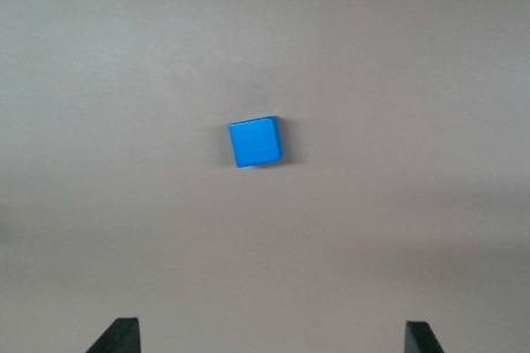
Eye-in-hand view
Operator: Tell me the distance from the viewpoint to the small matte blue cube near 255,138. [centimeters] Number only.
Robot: 49.8
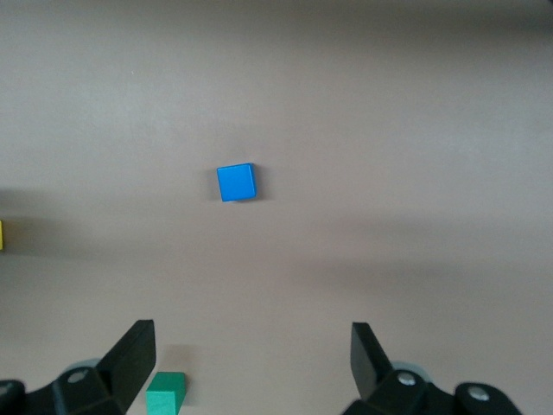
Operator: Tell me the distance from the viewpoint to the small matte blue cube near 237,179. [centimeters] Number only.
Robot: 48.1
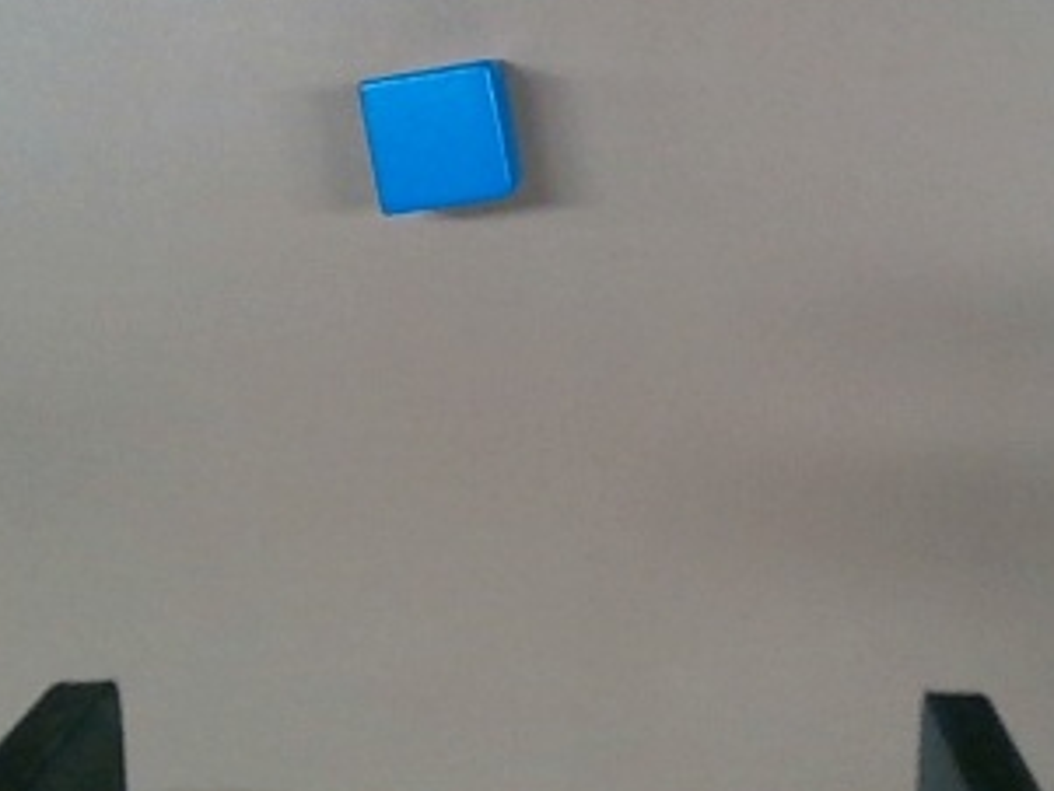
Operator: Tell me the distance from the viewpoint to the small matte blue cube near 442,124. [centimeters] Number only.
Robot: 49.2
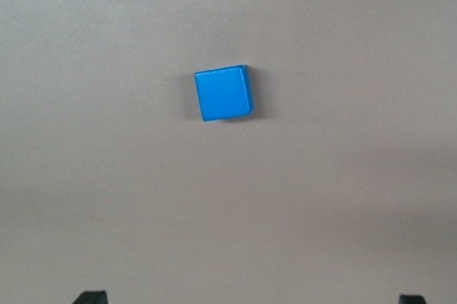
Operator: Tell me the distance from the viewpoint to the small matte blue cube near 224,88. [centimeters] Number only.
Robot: 49.2
